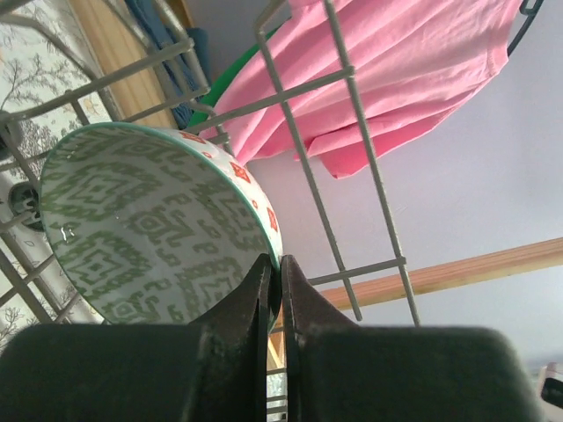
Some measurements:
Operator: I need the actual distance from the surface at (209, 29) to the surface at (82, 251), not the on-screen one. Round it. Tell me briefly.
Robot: That's roughly 20 inches.
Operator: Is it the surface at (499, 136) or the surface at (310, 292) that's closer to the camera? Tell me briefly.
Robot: The surface at (310, 292), it seems.
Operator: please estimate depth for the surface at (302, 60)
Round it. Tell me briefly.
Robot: The surface at (302, 60) sits about 13 inches away.
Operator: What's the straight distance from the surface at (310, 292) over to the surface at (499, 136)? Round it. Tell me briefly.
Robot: It's about 25 inches.
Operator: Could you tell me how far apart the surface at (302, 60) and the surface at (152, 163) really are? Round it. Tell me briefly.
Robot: Just about 9 inches.
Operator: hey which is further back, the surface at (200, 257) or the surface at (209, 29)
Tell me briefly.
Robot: I think the surface at (209, 29).
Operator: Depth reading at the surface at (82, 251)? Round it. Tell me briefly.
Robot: Somewhere near 7 inches.
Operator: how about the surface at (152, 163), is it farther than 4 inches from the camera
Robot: Yes.
